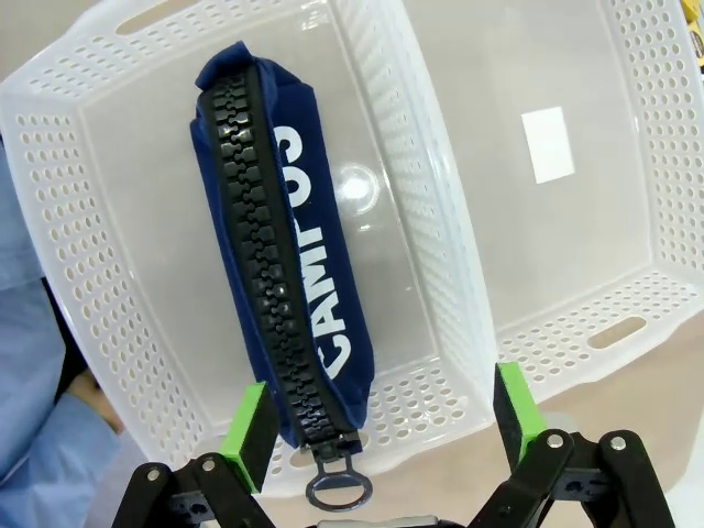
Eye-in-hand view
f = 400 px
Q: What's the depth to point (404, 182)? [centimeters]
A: Estimated at 22.9 cm.
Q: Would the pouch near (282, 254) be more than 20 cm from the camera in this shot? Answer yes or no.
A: No.
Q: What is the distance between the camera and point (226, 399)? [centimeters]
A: I'd say 27.7 cm.
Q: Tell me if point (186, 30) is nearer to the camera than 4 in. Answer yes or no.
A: No.
